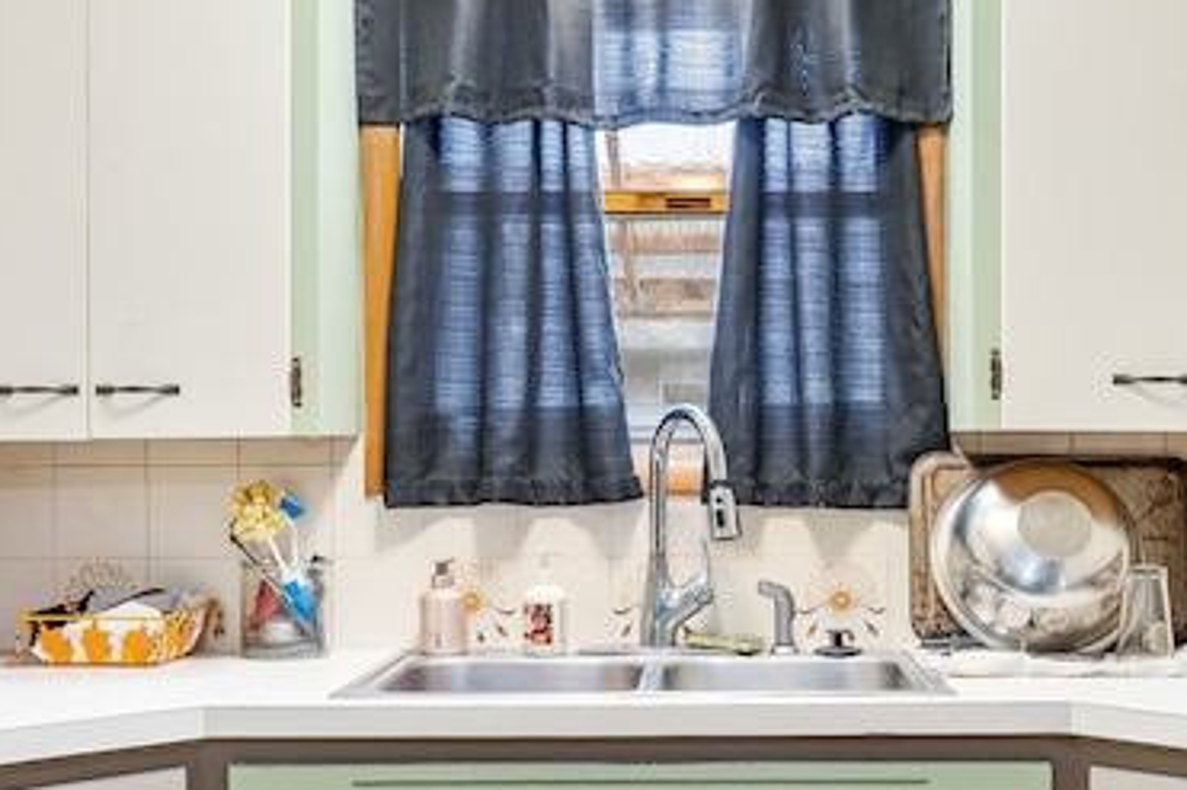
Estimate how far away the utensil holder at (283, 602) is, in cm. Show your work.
Opposite edges: (270, 563), (270, 658)
True size ≈ 15.3 cm
Apparent size = 658 − 563 = 95 px
Focal length ≈ 1590 px
Depth = focal length × true size ÷ apparent size = 1590 × 15.3 ÷ 95 = 256.1 cm
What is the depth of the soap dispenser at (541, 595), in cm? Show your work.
Opposite edges: (544, 549), (544, 653)
True size ≈ 17.3 cm
Apparent size = 653 − 549 = 104 px
Depth = focal length × true size ÷ apparent size = 1590 × 17.3 ÷ 104 = 264.5 cm
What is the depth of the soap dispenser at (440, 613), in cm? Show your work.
Opposite edges: (443, 559), (443, 655)
True size ≈ 15.8 cm
Apparent size = 655 − 559 = 96 px
Depth = focal length × true size ÷ apparent size = 1590 × 15.8 ÷ 96 = 261.7 cm
